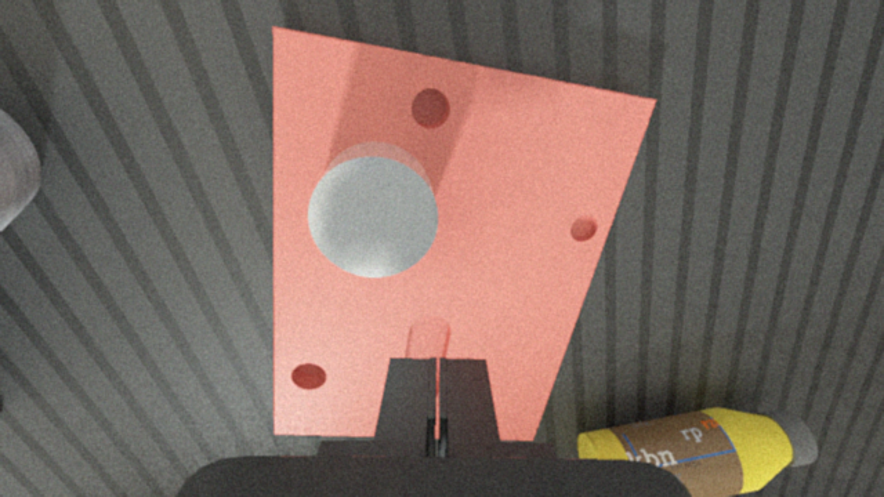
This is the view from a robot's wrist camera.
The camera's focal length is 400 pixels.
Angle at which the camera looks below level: 64°
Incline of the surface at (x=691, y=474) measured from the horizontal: 36°
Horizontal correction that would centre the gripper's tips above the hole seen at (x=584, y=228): 7.6 cm
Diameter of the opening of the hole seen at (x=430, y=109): 1.4 cm
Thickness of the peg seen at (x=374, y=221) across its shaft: 4.3 cm
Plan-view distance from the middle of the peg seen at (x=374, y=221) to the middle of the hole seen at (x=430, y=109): 3.9 cm
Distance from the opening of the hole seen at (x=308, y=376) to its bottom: 1.1 cm
